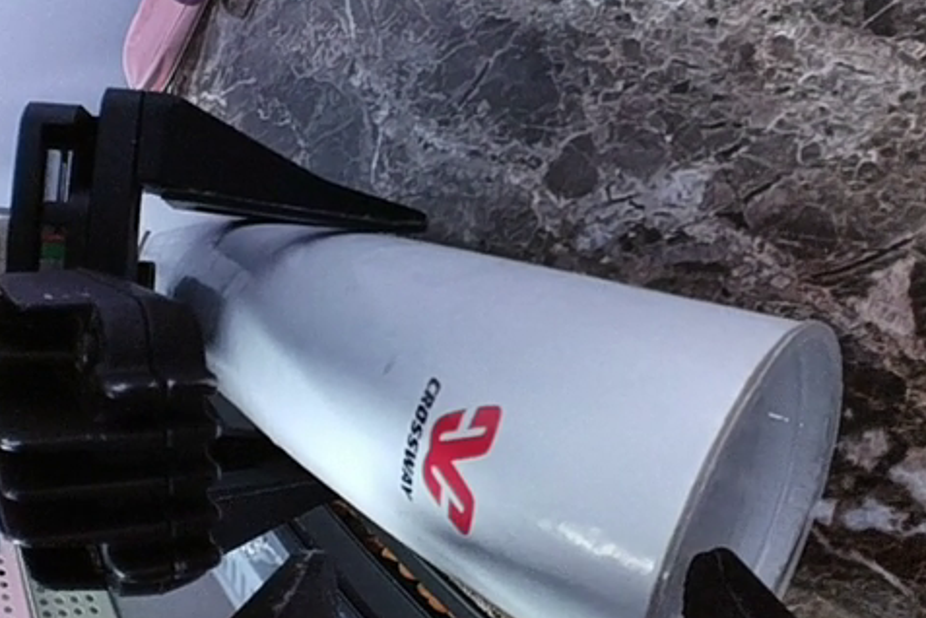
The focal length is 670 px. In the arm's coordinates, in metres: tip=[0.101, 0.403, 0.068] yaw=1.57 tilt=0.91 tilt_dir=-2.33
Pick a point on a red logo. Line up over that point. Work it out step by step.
Red logo: pixel (459, 440)
Spot straight below the gripper: (510, 586)
Gap right in the image ≈ -0.004 m
Gap up in the image ≈ 0.024 m
Image right, in the arm's axes = (cos(yaw), sin(yaw)) = (cos(1.57), sin(1.57)) = (0.001, 1.000)
Image up, in the arm's axes = (-sin(yaw), cos(yaw)) = (-1.000, 0.001)
Move = gap right * image right + gap up * image up = -0.004 * (0.001, 1.000) + 0.024 * (-1.000, 0.001) = (-0.024, -0.004) m
Goal = tip + move = (0.101, 0.403) + (-0.024, -0.004) = (0.077, 0.399) m
Distance to move = sqrt((-0.024)^2 + (-0.004)^2) = 0.024 m
Lined up before the move (within 0.02 m)? 0.024 >= 0.02, so no
